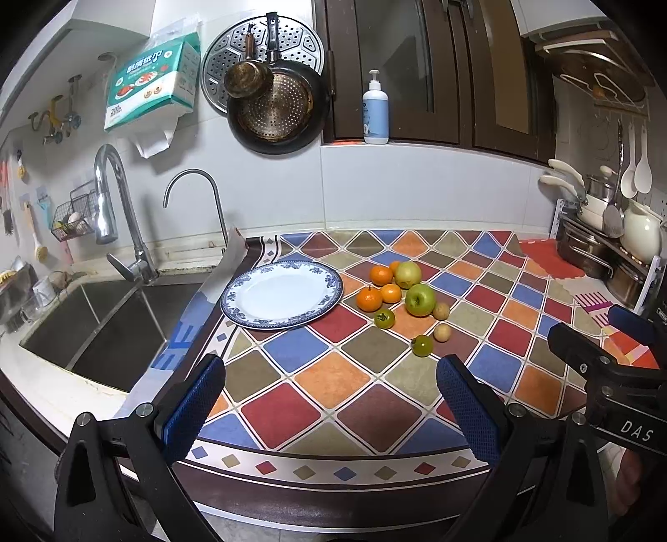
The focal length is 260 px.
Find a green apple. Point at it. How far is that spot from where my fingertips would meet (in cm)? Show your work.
Where the fingertips would meet: at (329, 350), depth ≈ 13.1 cm
Green apple: at (420, 299), depth ≈ 36.3 cm
Forward = object depth - fingertip depth = 36.3 - 13.1 = 23.2 cm
Right of the fingertips ≈ 13.4 cm
Down from the fingertips ≈ -1.1 cm
Straight-line distance = √(forward² + right² + down²) = √(23.2² + 13.4² + (-1.1)²) = 26.8 cm
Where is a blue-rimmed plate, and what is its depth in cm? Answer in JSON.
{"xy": [284, 294], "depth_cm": 45.9}
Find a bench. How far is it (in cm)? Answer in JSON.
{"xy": [325, 396], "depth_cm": 27.3}
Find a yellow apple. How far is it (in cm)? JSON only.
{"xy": [407, 275], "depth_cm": 43.1}
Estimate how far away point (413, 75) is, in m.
0.472
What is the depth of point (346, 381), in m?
0.290
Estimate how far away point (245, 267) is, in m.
0.556
